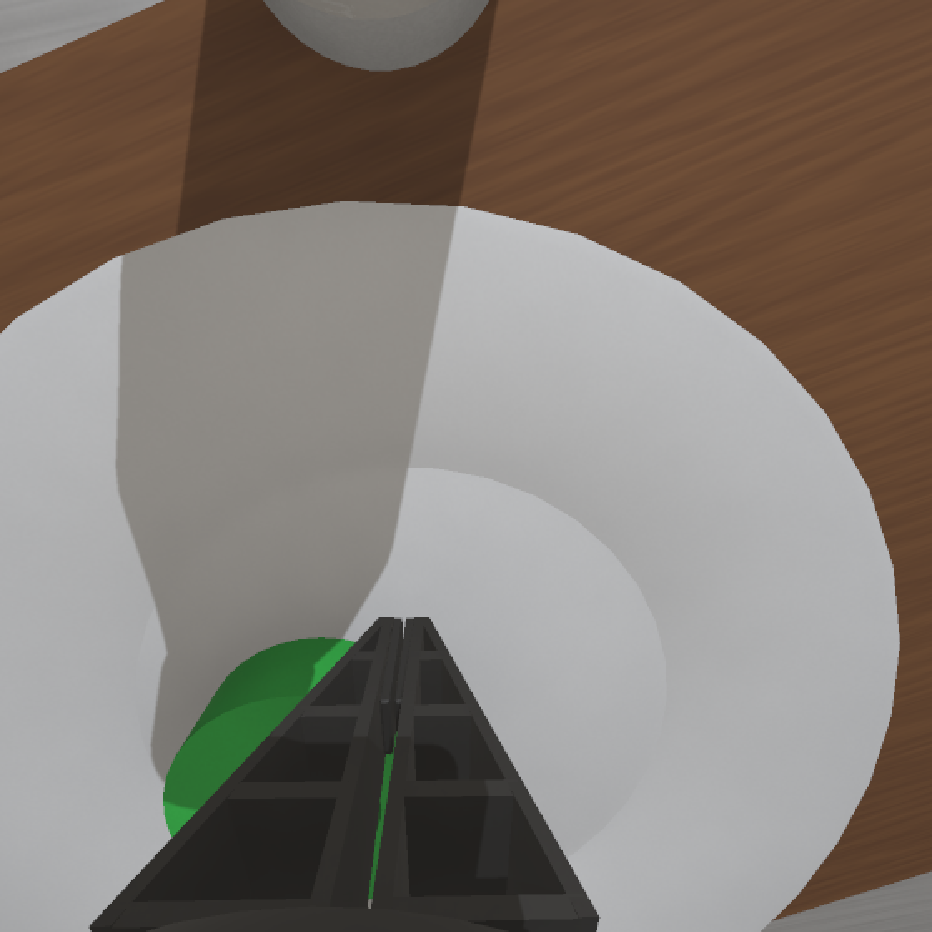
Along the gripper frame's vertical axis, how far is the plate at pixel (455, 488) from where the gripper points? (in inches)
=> up by 1.0
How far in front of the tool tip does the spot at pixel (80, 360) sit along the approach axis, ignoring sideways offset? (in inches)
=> 0.4
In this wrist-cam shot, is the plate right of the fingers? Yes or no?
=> Yes
